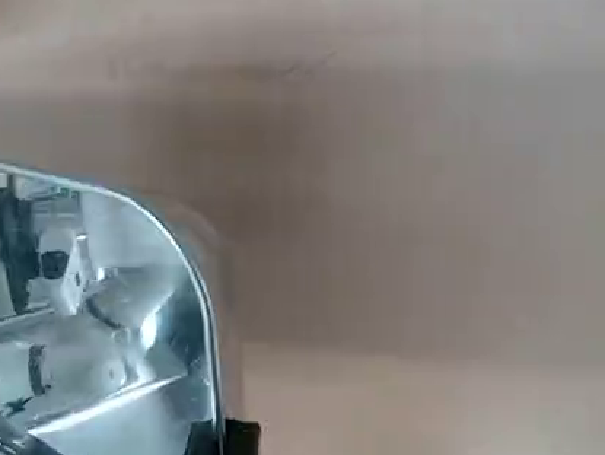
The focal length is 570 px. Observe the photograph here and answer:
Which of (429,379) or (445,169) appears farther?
(429,379)

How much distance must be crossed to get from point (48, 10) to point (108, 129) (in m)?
0.087

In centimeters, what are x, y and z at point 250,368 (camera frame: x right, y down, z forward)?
(-4.5, 12.1, 47.8)

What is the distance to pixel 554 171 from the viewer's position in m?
0.380

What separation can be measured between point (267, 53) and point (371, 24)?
0.068m

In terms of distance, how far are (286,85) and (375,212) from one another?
10.8 centimetres

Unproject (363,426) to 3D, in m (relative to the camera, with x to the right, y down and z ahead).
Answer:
(0.053, 0.174, 0.490)

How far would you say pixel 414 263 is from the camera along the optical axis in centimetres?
41.9

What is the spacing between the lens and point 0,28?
38.3 centimetres

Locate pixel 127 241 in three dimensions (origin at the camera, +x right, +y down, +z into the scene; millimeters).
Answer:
(-65, 5, 204)

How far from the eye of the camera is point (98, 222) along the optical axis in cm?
20.7

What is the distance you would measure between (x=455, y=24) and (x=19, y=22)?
0.950 ft

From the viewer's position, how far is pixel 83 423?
22.6 cm

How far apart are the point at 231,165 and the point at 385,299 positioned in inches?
6.07

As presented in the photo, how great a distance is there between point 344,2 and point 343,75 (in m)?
0.044

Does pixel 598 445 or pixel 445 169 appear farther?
pixel 598 445

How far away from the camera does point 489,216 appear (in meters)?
0.397

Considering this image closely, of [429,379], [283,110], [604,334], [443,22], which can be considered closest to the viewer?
[443,22]

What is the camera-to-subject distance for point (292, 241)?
1.390 ft

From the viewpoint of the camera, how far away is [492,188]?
0.389m

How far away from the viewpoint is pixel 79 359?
0.747 feet

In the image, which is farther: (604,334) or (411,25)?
(604,334)

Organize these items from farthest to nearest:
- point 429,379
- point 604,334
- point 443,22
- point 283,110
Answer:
point 429,379
point 604,334
point 283,110
point 443,22
